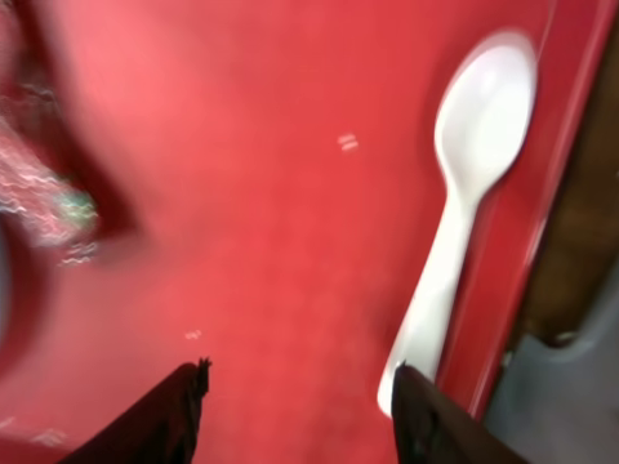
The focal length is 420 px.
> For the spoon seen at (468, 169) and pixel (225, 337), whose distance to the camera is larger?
pixel (225, 337)
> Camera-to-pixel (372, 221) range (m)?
approximately 0.182 m
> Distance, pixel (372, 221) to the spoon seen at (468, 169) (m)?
approximately 0.044 m
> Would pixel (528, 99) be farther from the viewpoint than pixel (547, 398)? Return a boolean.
false
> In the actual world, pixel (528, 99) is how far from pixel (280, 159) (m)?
approximately 0.099 m
